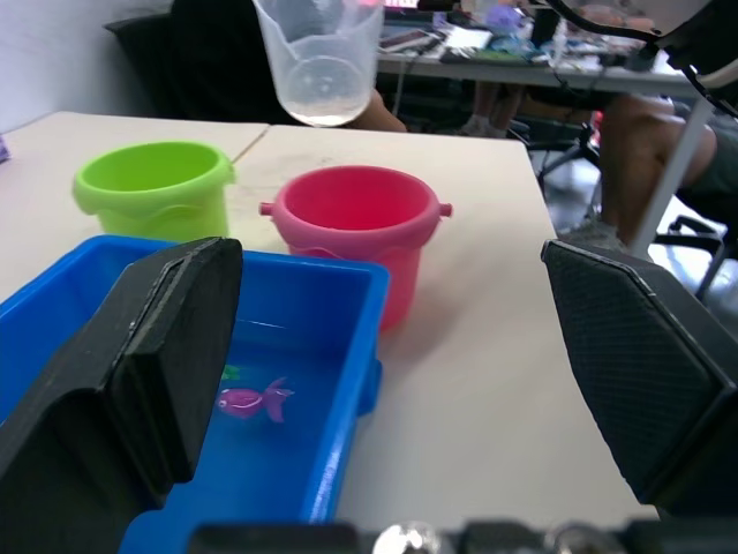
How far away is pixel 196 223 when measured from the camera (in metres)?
0.342

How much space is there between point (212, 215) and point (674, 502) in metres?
0.342

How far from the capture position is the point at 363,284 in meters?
0.261

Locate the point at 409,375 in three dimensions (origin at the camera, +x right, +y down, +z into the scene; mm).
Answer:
(27, 67, 300)

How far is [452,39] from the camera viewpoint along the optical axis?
124.1cm

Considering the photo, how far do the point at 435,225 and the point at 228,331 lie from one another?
230mm

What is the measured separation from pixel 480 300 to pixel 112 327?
0.330 metres

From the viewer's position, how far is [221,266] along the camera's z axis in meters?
0.083

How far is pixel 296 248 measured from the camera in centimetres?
29.0

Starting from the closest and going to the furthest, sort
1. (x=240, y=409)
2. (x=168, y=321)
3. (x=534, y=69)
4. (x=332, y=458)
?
(x=168, y=321), (x=332, y=458), (x=240, y=409), (x=534, y=69)

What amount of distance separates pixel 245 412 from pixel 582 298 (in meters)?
0.214

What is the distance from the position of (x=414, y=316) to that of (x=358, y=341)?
0.137 m

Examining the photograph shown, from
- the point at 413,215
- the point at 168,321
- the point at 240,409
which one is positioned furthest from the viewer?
the point at 413,215

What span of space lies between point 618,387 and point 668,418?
0.035ft

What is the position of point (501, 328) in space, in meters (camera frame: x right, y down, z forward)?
(0.100, 0.041, 0.340)

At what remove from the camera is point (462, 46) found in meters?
1.175

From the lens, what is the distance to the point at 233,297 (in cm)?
9.2

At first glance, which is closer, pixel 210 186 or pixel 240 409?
pixel 240 409

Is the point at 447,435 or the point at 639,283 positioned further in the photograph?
the point at 447,435

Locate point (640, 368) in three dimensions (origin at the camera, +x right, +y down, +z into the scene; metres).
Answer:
(0.041, 0.014, 0.068)

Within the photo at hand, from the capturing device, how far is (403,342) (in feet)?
1.073

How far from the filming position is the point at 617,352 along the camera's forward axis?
0.240 ft

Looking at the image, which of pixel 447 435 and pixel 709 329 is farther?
pixel 447 435
